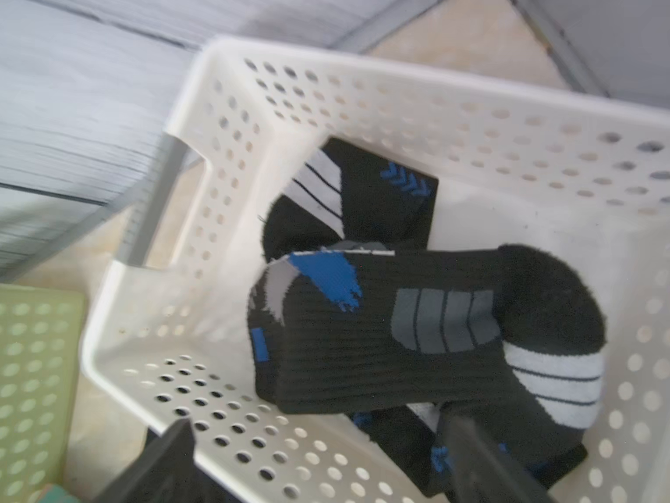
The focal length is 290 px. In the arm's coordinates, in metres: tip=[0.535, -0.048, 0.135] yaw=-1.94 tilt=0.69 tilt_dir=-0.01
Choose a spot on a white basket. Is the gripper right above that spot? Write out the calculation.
White basket: at (363, 100)
Going straight down, the gripper lands at: (352, 391)
Offset right in the picture ≈ 0.006 m
Offset up in the picture ≈ 0.146 m
Picture right, in the arm's axes = (cos(yaw), sin(yaw)) = (cos(-1.94), sin(-1.94)) = (-0.361, -0.933)
Picture up, in the arm's axes = (-sin(yaw), cos(yaw)) = (0.933, -0.361)
Move = offset right × picture right + offset up × picture up = 0.006 × (-0.361, -0.933) + 0.146 × (0.933, -0.361) = (0.134, -0.058) m
Goal = tip + move = (0.535, -0.048) + (0.134, -0.058) = (0.669, -0.106) m
Length of the move = √(0.134² + (-0.058)²) = 0.146 m
Lined up (within 0.02 m)? 0.146 ≥ 0.02, so no
